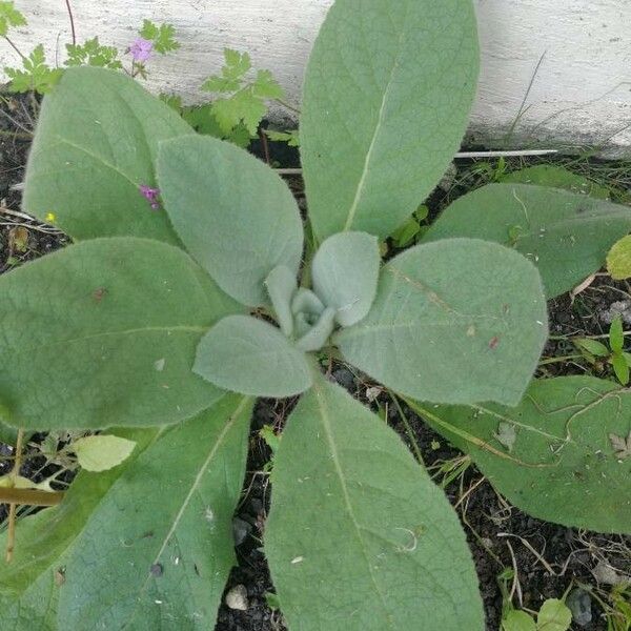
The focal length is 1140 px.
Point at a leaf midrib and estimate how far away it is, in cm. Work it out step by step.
Pixel: (347, 499)
Endpoints: (313, 385), (391, 629)
Span in the image = √((391 - 313)² + (629 - 385)²) = 256 px
Real span ≈ 15.5 cm
Depth = focal length × real span / span in the image = 1140 × 15.5 / 256 = 69.0 cm
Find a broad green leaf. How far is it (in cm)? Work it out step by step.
Pixel: (163, 531)
Endpoints: (102, 628), (245, 399)
Span in the image = √((245 - 102)² + (628 - 399)²) = 270 px
Real span ≈ 16.0 cm
Depth = focal length × real span / span in the image = 1140 × 16.0 / 270 = 67.6 cm
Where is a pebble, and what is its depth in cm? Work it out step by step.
Pixel: (579, 607)
Endpoints: (575, 589), (585, 626)
Span in the image = √((585 - 575)² + (626 - 589)²) = 38 px
Real span ≈ 2.6 cm
Depth = focal length × real span / span in the image = 1140 × 2.6 / 38 = 78.0 cm
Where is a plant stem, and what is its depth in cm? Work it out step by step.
Pixel: (560, 360)
Endpoints: (538, 364), (582, 355)
Span in the image = √((582 - 538)² + (364 - 355)²) = 45 px
Real span ≈ 3.1 cm
Depth = focal length × real span / span in the image = 1140 × 3.1 / 45 = 78.5 cm
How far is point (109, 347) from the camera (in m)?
0.612
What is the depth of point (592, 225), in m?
0.703
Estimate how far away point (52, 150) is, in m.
0.677
